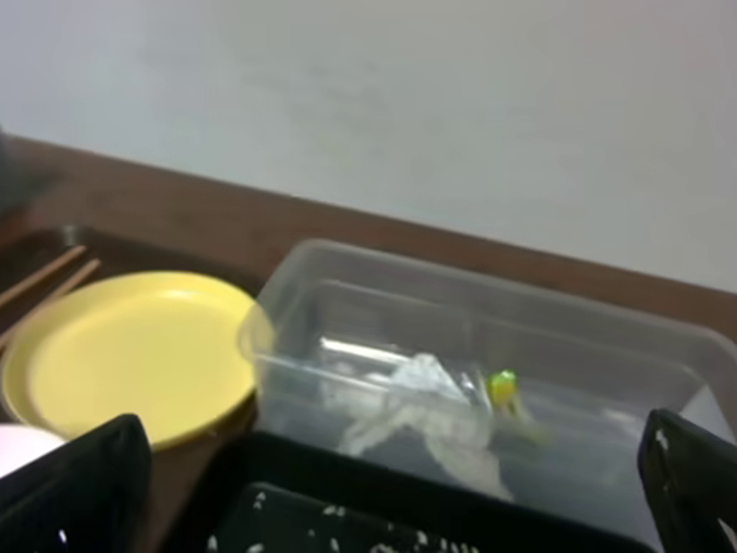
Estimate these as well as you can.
Fingertips to the yellow plate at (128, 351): how far in millimetres? Leave out the unit. 356
